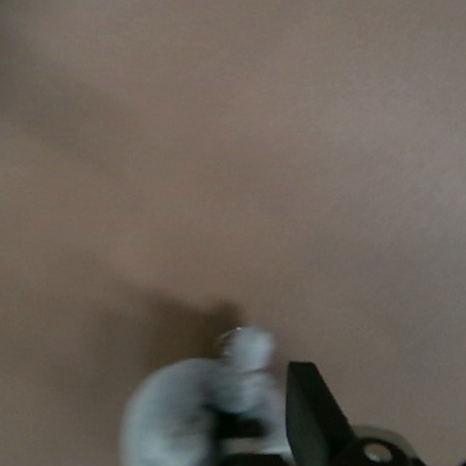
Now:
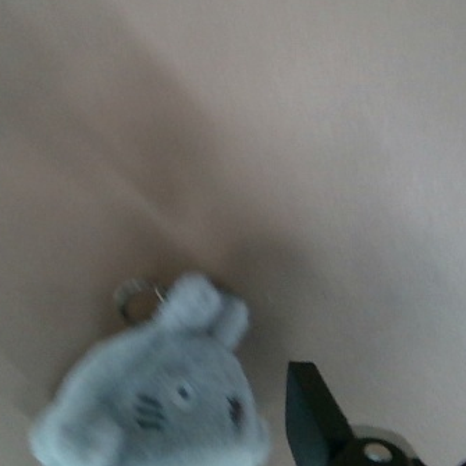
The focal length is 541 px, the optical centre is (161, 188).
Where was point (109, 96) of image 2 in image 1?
[197, 200]
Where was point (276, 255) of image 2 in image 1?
[340, 280]
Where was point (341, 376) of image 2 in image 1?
[415, 360]
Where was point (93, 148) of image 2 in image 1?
[194, 236]
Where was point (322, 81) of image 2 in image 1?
[339, 155]
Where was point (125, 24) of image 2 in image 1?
[198, 152]
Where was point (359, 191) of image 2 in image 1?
[387, 222]
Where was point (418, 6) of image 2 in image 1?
[391, 91]
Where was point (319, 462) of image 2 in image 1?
on the gripper
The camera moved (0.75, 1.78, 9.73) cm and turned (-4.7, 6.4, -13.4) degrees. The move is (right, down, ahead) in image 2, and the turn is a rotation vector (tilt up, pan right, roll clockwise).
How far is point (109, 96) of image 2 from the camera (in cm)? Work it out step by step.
Match in image 1: (197, 200)
Lens distortion: small
With the camera's turn undone = (197, 200) rotated by (4.7, -6.4, 13.4) degrees = (138, 157)
Disparity in y = 157 - 96 = 61 px
Pixels from centre = 157 - 188 = -31 px
Depth = (focal length * move down - pixels from centre * move ahead) / disparity = (541 * 1.78 - (-31) * 9.73) / 61 = (962.98 - (-301.63)) / 61 = 1264.61 / 61 = 20.7 cm
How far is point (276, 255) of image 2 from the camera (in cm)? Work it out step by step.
Match in image 1: (340, 280)
Lens distortion: small
With the camera's turn undone = (340, 280) rotated by (4.7, -6.4, 13.4) degrees = (254, 264)
Disparity in x = 254 - 276 = -22 px
Pixels from centre = 254 - 161 = 93 px
Depth = (focal length * move right - pixels from centre * move ahead) / disparity = (541 * 0.75 - 93 * 9.73) / (-22) = (405.75 - 904.89) / (-22) = -499.14 / (-22) = 22.7 cm
